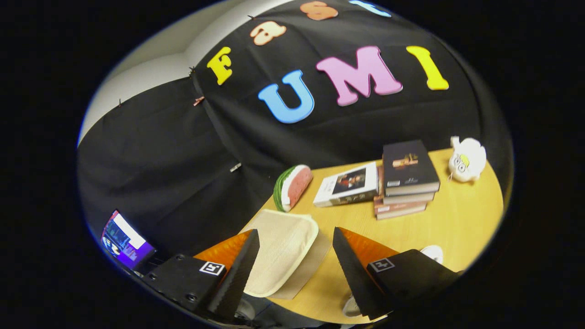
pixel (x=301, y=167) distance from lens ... 78 centimeters.
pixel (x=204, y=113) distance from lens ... 112 centimeters.
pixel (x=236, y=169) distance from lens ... 122 centimeters.
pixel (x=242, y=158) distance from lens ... 123 centimeters.
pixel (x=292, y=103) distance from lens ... 81 centimeters.
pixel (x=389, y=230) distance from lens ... 35 centimeters.
